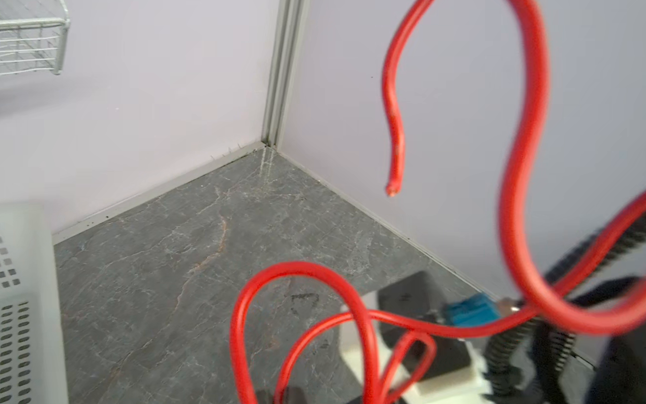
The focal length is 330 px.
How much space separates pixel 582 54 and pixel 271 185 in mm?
457

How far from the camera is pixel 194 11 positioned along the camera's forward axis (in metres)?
0.480

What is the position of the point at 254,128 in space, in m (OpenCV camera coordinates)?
(-0.158, -0.154, 0.735)

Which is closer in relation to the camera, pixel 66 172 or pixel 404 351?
pixel 404 351

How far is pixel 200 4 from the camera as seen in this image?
482 millimetres

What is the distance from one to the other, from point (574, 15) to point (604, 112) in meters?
0.115

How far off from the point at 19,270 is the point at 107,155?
0.194 meters

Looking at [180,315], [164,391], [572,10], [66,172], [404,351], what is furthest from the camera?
[572,10]

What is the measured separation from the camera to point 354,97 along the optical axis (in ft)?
2.089

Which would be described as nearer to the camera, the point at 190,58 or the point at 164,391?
the point at 164,391

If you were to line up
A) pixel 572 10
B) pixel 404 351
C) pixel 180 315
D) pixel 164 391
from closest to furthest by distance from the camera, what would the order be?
pixel 404 351 < pixel 164 391 < pixel 180 315 < pixel 572 10

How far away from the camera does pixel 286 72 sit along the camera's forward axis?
68.2 cm

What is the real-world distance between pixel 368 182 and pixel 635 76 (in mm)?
367

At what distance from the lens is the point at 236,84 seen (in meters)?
0.624

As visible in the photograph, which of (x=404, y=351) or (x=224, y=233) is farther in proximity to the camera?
(x=224, y=233)

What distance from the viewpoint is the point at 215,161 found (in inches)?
25.28

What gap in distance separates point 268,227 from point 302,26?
36.0 centimetres

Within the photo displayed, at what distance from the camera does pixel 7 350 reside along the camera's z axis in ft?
0.970

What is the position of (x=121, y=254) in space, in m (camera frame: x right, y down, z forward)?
(-0.286, 0.068, 0.426)

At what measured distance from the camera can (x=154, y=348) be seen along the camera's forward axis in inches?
13.84

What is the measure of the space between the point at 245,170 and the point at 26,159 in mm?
349

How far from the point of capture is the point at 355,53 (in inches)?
23.95

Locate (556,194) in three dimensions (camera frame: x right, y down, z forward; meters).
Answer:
(0.320, -0.007, 0.526)
